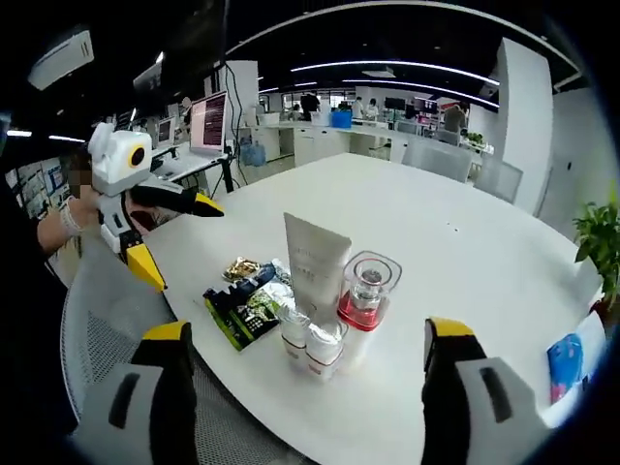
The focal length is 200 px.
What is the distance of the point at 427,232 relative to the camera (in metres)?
0.45

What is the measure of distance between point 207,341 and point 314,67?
5.91 meters

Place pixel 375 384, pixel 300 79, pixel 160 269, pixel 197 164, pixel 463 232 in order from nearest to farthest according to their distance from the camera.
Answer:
pixel 375 384
pixel 160 269
pixel 463 232
pixel 197 164
pixel 300 79

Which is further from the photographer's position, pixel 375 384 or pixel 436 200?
pixel 436 200

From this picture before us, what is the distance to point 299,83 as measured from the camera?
15.737 feet

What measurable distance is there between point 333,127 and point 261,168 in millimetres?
1502

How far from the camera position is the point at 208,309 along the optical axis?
28.5cm

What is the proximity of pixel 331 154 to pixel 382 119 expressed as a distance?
9.612ft

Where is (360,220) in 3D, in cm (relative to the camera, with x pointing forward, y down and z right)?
(50.8, -3.0, 13.5)

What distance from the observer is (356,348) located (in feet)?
0.52

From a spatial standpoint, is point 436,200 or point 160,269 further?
point 436,200

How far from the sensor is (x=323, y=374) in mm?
168

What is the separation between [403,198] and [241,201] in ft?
1.74

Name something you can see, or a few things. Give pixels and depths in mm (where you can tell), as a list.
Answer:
- blue packet (564, 364)
- tall white tube (316, 254): 153 mm
- mesh chair (107, 339)
- potted plant (603, 238)

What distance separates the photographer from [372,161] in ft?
3.38

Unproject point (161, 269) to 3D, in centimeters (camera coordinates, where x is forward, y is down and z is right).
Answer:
(35.9, 8.2, -32.1)

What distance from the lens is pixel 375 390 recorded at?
0.589ft

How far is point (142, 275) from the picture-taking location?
0.431ft
